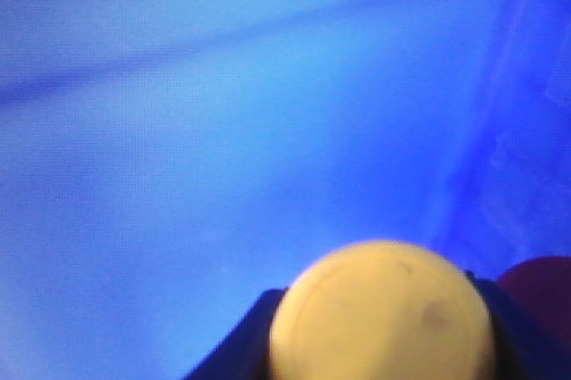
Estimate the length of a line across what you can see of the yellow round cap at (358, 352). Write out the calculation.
Real size ≈ 3.5 cm
Edges: (270, 352), (494, 352)
Apparent size = 494 - 270 = 224 px
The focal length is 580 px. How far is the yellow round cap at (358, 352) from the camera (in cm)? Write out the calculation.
Depth = focal length · real size / apparent size = 580 · 3.5 / 224 = 9.1 cm
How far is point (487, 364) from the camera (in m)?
0.089
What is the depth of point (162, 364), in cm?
14.3
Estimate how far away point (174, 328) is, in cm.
13.7
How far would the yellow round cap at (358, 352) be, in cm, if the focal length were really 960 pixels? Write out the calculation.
Depth = focal length · real size / apparent size = 960 · 3.5 / 224 = 15.0 cm
